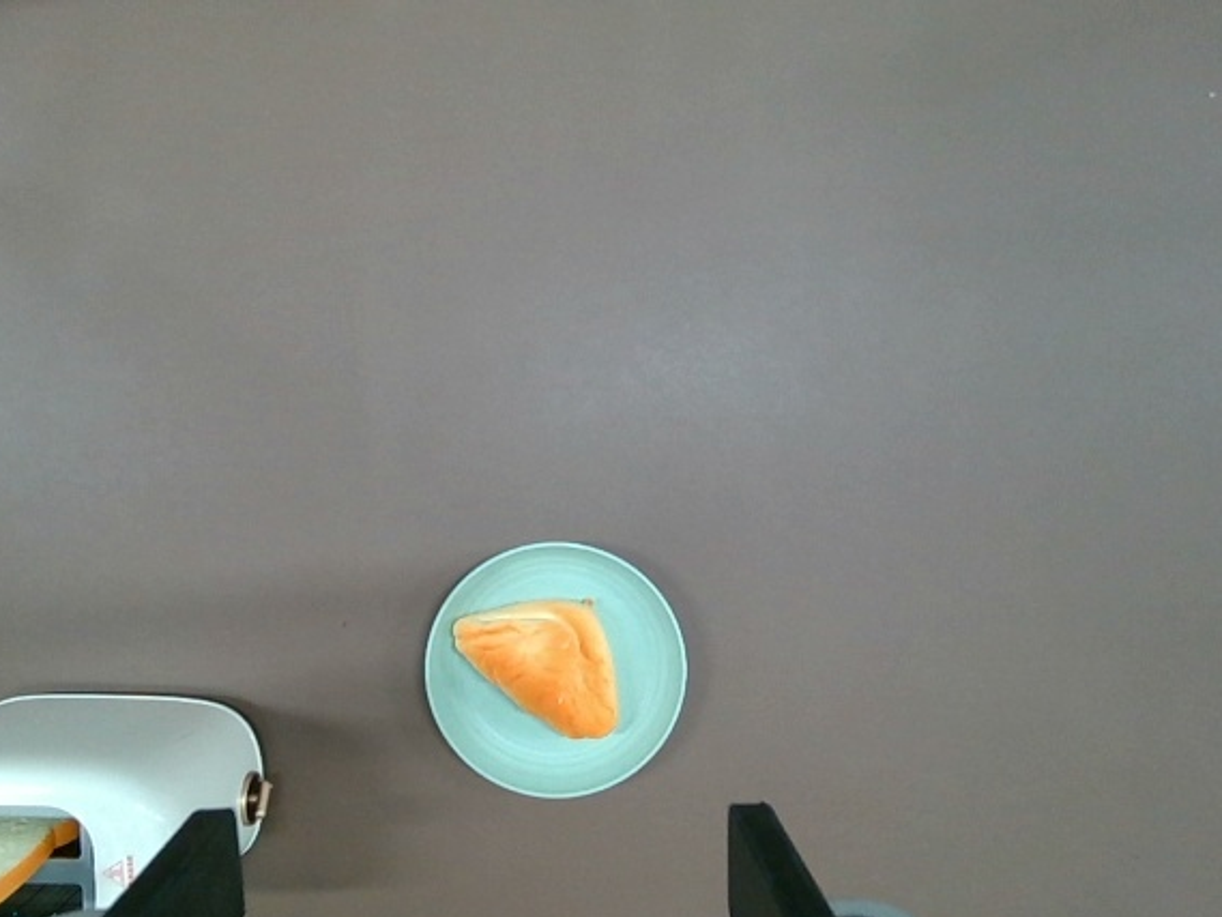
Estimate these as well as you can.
The bread near (542, 649) is approximately 9.6 centimeters in width.
